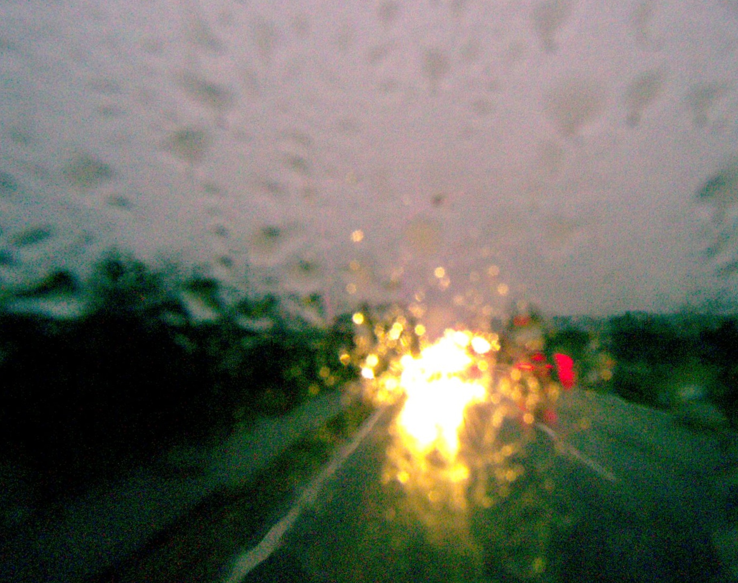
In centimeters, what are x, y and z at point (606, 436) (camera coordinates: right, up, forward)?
(432, -262, 803)

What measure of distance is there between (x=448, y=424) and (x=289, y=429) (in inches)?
155

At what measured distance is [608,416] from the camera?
10.3 metres

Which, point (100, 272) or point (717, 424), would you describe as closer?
point (717, 424)

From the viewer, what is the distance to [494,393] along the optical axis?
16.0 meters

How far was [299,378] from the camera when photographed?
72.0ft

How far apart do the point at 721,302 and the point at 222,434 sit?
69.2 meters

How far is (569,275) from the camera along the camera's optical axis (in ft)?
7.48

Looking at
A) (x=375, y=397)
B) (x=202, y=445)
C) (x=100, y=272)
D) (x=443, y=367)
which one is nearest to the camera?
(x=202, y=445)

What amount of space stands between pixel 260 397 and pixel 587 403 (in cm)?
1053

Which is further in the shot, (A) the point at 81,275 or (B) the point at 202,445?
(A) the point at 81,275

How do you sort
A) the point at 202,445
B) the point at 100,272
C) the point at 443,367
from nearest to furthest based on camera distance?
the point at 202,445 → the point at 443,367 → the point at 100,272

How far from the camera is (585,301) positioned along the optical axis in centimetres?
234

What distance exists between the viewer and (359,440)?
28.8 feet

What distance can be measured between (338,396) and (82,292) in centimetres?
6779

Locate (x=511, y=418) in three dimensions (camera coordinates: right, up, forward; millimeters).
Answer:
(3232, -2868, 10291)

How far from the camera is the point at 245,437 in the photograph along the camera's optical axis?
10.7m

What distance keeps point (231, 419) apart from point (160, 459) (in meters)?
4.71

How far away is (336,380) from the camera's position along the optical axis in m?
28.0

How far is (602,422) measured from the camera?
961 cm

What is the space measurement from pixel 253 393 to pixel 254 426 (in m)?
4.56

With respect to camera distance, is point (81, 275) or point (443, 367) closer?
point (443, 367)

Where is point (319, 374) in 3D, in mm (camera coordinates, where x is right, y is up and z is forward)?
(-2510, -4454, 25711)
